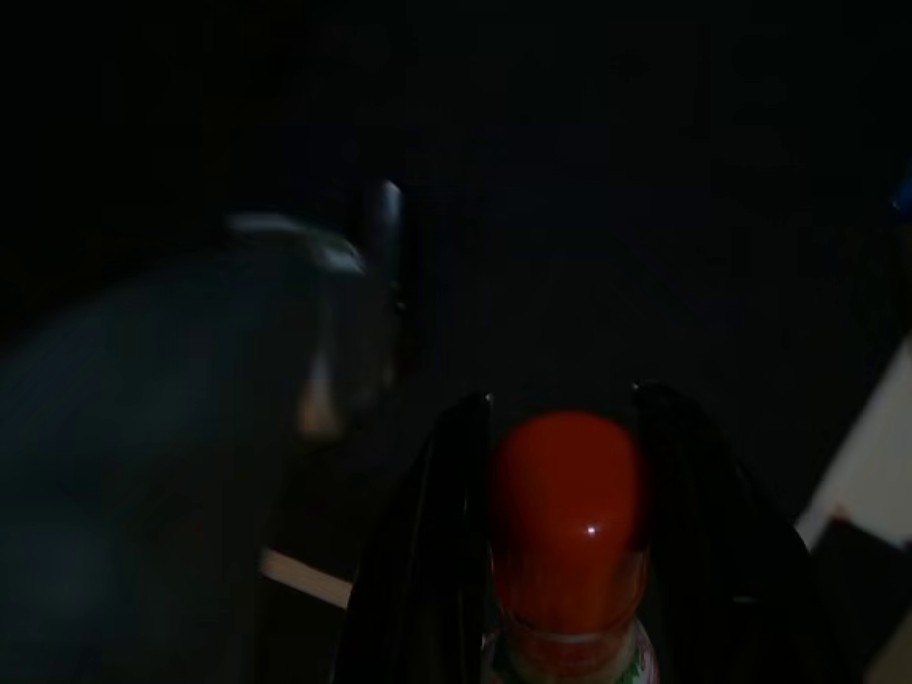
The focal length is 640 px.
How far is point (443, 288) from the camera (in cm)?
58.9
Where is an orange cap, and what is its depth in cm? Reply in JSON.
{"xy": [568, 508], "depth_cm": 8.1}
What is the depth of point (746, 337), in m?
0.575
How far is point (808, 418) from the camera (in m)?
0.562
